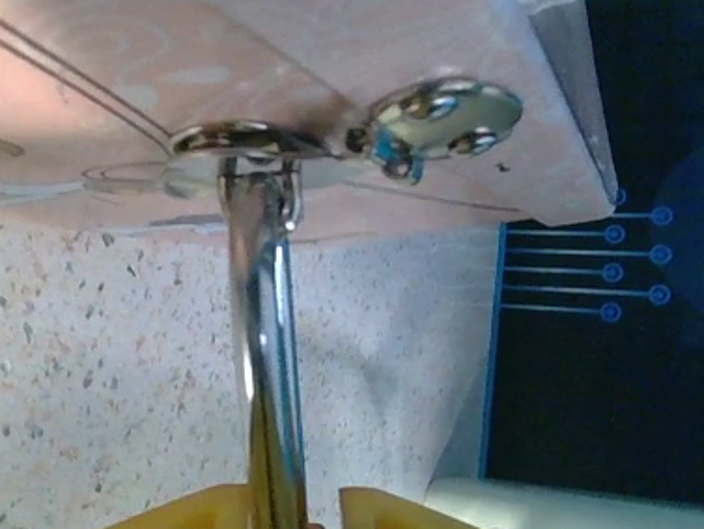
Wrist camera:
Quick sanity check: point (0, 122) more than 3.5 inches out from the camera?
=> no
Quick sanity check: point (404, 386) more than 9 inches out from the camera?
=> yes
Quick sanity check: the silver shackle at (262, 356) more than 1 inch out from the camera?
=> yes
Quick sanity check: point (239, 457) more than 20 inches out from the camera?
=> no
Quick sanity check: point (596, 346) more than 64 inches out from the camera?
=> no
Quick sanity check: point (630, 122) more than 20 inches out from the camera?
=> yes
